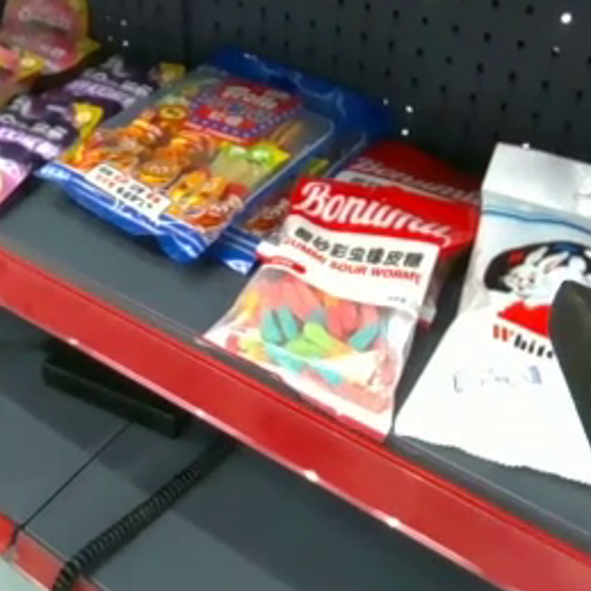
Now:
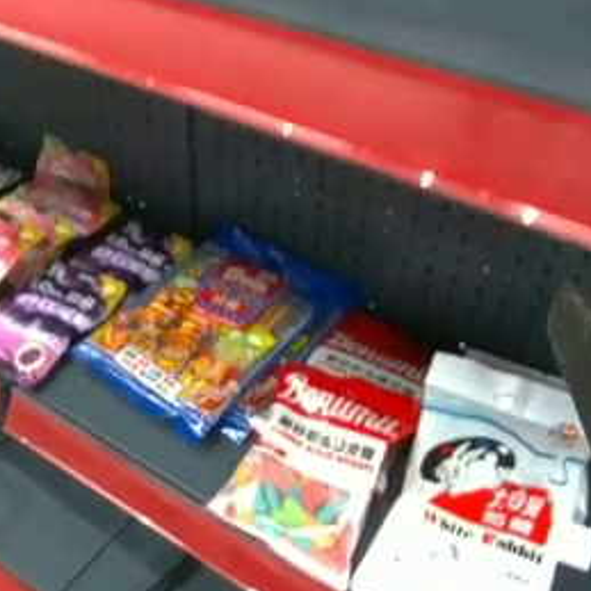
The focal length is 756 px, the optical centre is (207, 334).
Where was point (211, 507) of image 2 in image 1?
[207, 338]
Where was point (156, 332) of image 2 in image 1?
[138, 148]
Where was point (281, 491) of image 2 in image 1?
[299, 316]
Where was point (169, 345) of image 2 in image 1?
[155, 161]
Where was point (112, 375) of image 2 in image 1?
[83, 196]
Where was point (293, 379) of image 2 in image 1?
[311, 190]
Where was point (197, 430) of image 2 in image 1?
[189, 250]
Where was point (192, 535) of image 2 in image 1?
[183, 379]
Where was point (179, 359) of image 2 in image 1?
[166, 174]
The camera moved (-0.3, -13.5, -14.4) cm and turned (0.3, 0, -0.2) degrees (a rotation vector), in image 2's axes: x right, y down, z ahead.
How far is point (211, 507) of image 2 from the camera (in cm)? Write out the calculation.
Same point in image 1: (207, 338)
Lens distortion: small
Without the rotation = (207, 338) rotated by (-0.3, 0, 0.2) degrees = (207, 342)
Shift in y = 342 - 507 = -165 px
Pixels from centre = 342 - 334 = 8 px
Depth = (focal length * move down - pixels from centre * move ahead) / shift = (756 * (-13.5) - 8 * (-14.4)) / (-165) = (-10206 - (-115.2)) / (-165) = -10090.8 / (-165) = 61.2 cm
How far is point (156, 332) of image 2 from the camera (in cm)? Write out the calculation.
Same point in image 1: (138, 148)
Lens distortion: small
Without the rotation = (138, 148) rotated by (-0.3, 0, 0.2) degrees = (139, 152)
Shift in y = 152 - 332 = -180 px
Pixels from centre = 152 - 334 = -182 px
Depth = (focal length * move down - pixels from centre * move ahead) / shift = (756 * (-13.5) - (-182) * (-14.4)) / (-180) = (-10206 - 2620.8) / (-180) = -12826.8 / (-180) = 71.3 cm
